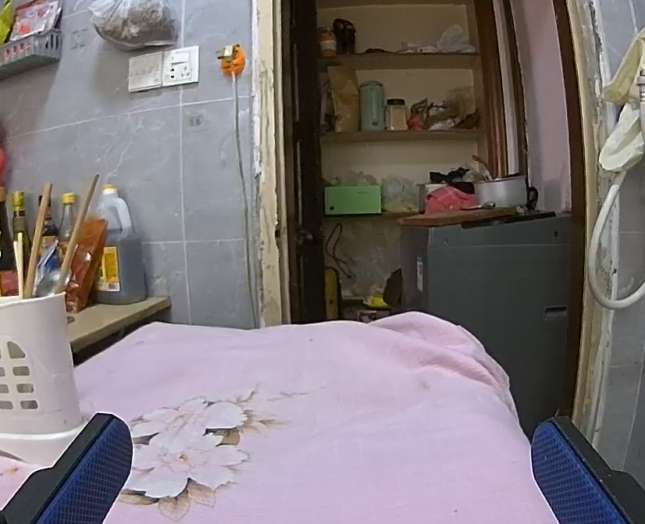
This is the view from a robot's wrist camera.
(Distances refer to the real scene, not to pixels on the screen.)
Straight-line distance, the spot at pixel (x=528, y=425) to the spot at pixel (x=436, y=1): 6.6 feet.
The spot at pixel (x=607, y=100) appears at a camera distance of 2.7 feet.
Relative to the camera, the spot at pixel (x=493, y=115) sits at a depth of 6.7 feet.
